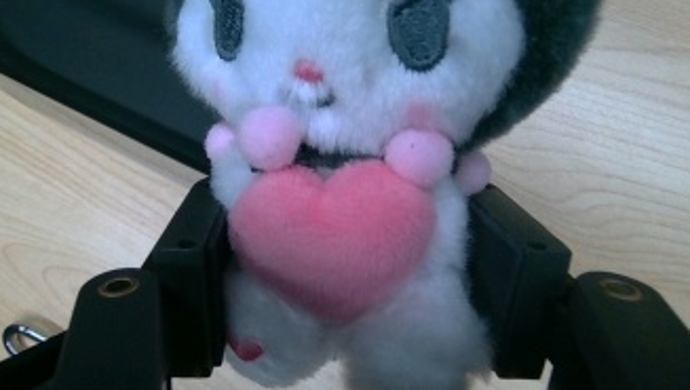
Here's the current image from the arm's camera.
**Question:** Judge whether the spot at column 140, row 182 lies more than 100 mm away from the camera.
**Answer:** yes

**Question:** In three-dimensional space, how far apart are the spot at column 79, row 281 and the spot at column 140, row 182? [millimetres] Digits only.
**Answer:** 64

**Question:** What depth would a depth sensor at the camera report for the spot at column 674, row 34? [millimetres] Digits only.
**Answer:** 209

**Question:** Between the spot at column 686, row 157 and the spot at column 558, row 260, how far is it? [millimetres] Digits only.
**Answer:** 174

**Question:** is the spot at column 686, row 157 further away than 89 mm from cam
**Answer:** yes

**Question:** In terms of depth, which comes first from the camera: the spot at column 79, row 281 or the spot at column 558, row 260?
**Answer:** spot at column 558, row 260

